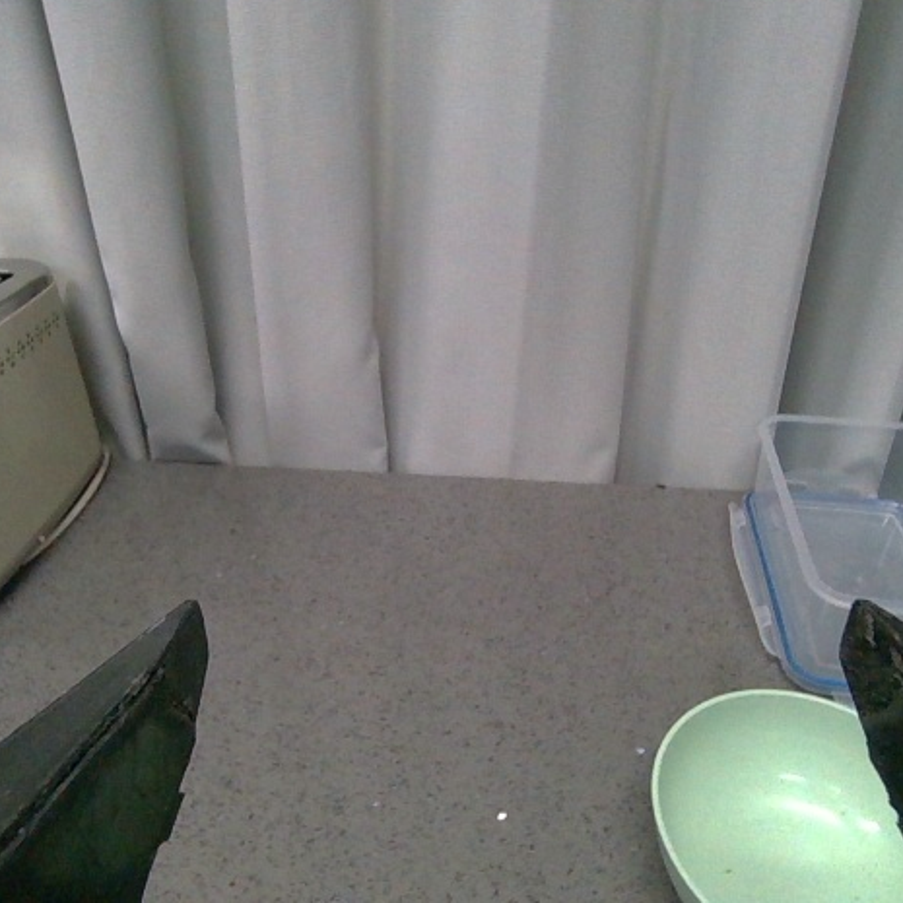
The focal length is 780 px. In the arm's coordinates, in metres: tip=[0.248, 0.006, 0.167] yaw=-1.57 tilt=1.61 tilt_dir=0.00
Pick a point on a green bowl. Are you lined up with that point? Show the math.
Green bowl: pixel (783, 804)
Where the gripper would land if it went straight down: below the picture
Gap right in the picture ≈ 0.151 m
Gap up in the picture ≈ 0.175 m
Picture right, in the arm's axes = (cos(yaw), sin(yaw)) = (cos(-1.57), sin(-1.57)) = (0.001, -1.000)
Picture up, in the arm's axes = (-sin(yaw), cos(yaw)) = (1.000, 0.001)
Move = gap right × picture right + gap up × picture up = 0.151 × (0.001, -1.000) + 0.175 × (1.000, 0.001) = (0.175, -0.151) m
Target = tip + move = (0.248, 0.006) + (0.175, -0.151) = (0.423, -0.145) m
Length of the move = √(0.175² + (-0.151)²) = 0.231 m
Lined up (within 0.02 m)? 0.231 ≥ 0.02, so no
